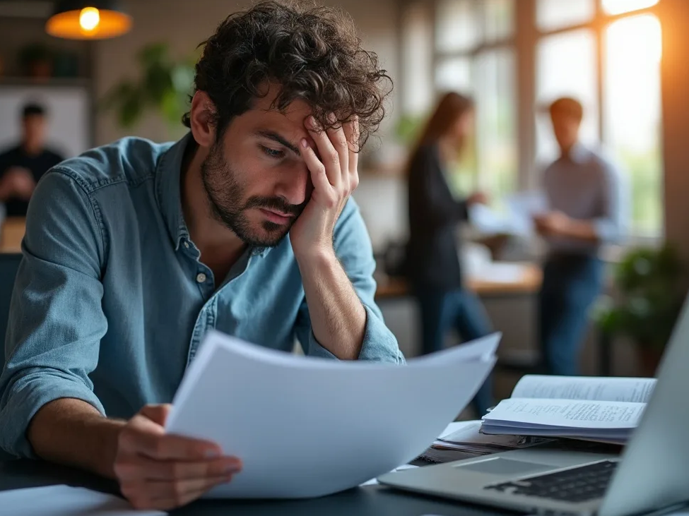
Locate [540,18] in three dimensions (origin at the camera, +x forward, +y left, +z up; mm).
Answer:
(6091, -1335, 1629)

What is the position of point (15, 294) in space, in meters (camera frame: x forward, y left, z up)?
(1.21, 0.44, -0.05)

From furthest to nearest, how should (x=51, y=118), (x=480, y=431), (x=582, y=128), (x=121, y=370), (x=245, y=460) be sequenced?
(x=51, y=118)
(x=582, y=128)
(x=121, y=370)
(x=480, y=431)
(x=245, y=460)

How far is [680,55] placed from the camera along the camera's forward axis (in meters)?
4.17

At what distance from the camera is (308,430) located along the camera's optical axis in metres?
0.77

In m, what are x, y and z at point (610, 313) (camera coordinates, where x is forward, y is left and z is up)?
(4.26, -1.27, -0.27)

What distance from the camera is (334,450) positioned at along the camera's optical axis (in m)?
0.80

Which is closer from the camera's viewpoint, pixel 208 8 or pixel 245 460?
pixel 245 460

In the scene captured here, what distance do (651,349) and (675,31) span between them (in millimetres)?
1494

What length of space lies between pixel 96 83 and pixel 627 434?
6743 mm

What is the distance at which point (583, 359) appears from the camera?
5379 millimetres

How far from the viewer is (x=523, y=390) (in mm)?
1234

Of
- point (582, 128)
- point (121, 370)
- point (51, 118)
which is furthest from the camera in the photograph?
point (51, 118)

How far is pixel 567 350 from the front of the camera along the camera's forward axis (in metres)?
4.04

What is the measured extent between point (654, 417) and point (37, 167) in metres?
5.38

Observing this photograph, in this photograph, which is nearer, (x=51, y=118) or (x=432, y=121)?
(x=432, y=121)

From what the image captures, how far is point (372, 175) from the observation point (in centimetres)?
776

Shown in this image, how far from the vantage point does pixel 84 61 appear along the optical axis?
23.4ft

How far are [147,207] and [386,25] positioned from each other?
690 cm

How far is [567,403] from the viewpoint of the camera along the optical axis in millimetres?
1127

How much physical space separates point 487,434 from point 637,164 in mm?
4501

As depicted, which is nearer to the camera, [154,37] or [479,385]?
[479,385]

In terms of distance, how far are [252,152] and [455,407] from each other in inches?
22.5
